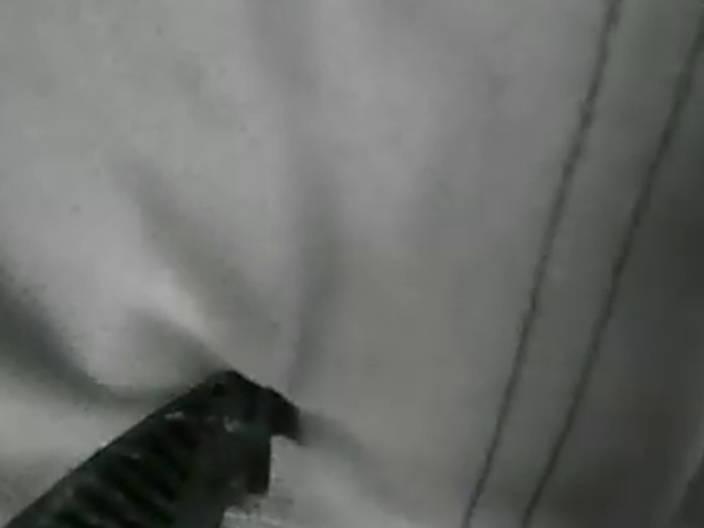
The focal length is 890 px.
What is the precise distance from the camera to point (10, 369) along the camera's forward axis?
132mm

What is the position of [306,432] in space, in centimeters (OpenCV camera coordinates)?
(-0.6, 2.4, 12.7)

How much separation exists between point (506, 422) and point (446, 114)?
0.142 ft

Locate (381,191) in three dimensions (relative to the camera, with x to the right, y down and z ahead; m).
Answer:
(0.003, -0.009, 0.106)

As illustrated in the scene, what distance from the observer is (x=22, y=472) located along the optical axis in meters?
0.140

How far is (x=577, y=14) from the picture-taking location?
0.092m

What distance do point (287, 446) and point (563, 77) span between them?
6.5cm

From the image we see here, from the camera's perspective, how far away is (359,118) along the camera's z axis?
103 mm

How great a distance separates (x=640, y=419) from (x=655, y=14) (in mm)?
51

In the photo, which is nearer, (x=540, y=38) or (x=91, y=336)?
(x=540, y=38)

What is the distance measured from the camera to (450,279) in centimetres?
11.0

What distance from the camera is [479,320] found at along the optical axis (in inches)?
4.40

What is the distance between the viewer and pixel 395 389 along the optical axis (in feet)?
0.392

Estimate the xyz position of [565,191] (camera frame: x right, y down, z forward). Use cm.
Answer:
(2.4, -0.8, 10.2)

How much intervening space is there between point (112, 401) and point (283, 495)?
0.029 m

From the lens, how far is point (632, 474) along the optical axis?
11.9 centimetres

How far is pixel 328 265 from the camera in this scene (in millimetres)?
113

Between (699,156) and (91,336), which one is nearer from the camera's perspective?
(699,156)

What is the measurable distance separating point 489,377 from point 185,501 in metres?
0.041

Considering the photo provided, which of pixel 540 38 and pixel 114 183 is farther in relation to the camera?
pixel 114 183

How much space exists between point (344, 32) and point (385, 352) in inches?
1.64
